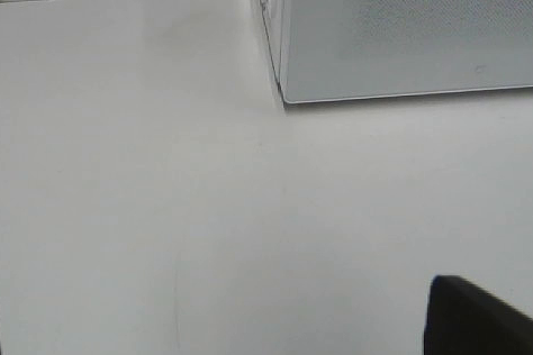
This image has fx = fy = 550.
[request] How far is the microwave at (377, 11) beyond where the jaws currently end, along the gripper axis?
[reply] 357 mm
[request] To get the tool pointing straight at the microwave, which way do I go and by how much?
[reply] Right: 141 mm, up: 35 mm
